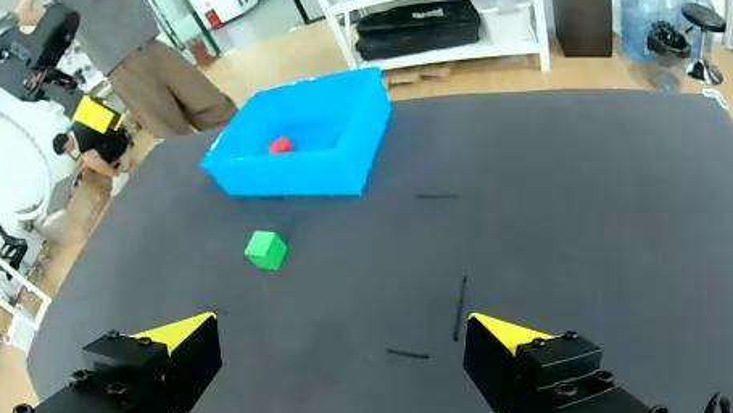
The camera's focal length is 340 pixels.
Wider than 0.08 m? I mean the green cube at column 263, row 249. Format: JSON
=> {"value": false}
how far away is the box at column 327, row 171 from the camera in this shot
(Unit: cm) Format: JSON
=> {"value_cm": 37}
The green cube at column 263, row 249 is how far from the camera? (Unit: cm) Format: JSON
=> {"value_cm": 35}
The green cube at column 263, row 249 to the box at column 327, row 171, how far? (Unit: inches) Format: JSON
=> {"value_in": 4}
